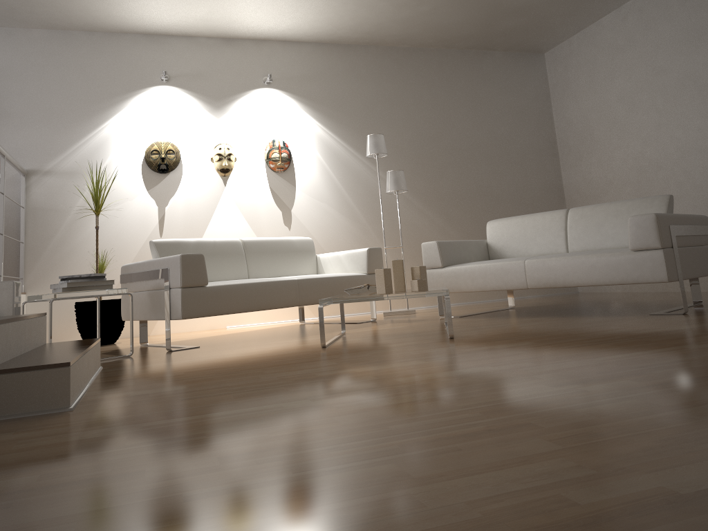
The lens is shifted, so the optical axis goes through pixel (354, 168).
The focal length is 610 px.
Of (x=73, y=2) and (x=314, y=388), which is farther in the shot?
(x=73, y=2)

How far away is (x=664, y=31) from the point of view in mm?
5529

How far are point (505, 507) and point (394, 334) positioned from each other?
2791 millimetres

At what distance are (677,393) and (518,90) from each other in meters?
5.79

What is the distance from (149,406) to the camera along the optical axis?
1.90 meters

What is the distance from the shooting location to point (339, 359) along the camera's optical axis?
269cm

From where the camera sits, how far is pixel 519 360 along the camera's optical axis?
2.23m

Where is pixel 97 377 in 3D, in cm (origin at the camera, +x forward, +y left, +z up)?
(274, 116, -94)

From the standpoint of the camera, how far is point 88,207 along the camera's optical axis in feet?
17.5

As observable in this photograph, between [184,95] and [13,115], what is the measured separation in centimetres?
147

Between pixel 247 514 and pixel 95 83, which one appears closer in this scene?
pixel 247 514

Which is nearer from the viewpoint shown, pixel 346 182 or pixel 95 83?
pixel 95 83

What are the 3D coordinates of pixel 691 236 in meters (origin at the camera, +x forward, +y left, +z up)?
(3.72, -2.07, -0.42)

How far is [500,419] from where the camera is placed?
4.57 ft

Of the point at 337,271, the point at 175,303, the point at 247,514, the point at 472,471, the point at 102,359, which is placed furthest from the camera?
the point at 337,271

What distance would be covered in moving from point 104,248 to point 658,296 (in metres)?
4.73

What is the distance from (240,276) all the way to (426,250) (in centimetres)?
143

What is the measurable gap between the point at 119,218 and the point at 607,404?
15.7 ft

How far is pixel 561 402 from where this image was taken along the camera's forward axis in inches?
59.4

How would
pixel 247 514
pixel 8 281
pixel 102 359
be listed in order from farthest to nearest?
pixel 102 359, pixel 8 281, pixel 247 514

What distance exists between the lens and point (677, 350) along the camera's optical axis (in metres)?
2.18

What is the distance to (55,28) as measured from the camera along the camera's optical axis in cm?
552

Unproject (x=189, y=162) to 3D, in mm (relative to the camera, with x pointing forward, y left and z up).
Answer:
(5685, 1542, 54)
